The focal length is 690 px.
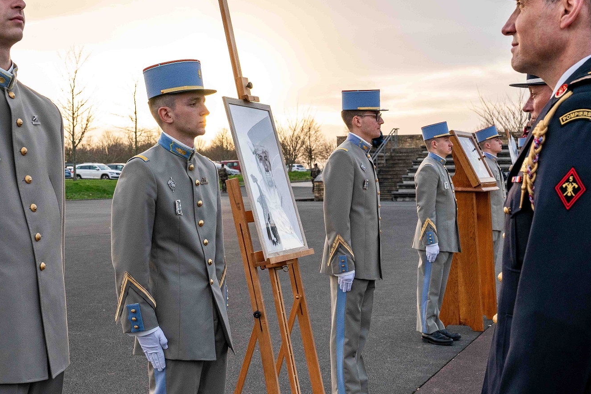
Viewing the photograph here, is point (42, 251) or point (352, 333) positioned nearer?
point (42, 251)

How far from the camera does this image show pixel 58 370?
2.34m

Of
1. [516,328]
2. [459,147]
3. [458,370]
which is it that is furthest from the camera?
[459,147]

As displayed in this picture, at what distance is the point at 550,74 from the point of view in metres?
1.87

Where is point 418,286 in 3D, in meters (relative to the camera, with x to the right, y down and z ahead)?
(1.24, 0.91, 7.05)

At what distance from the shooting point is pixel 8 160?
7.65 ft

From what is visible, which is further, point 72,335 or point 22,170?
point 72,335

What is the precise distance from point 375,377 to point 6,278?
407cm

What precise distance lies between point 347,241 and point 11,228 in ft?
9.89

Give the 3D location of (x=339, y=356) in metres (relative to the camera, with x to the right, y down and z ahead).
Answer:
(0.31, 1.13, 4.89)

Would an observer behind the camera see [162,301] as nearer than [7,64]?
No

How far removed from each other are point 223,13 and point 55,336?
2069 millimetres

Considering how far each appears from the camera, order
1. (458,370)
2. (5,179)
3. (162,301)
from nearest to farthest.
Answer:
(5,179)
(162,301)
(458,370)

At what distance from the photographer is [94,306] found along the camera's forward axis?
8320 mm

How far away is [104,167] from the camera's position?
5037 cm

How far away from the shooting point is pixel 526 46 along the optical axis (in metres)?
1.83

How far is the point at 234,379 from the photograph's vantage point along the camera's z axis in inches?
221

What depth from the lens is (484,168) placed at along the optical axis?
818cm

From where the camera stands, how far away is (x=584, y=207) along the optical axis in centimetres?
151

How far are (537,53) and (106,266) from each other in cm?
1041

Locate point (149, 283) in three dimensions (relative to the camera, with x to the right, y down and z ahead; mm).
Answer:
(-664, 394, 3118)

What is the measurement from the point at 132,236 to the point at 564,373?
2041 mm

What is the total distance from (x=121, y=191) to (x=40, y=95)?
66cm
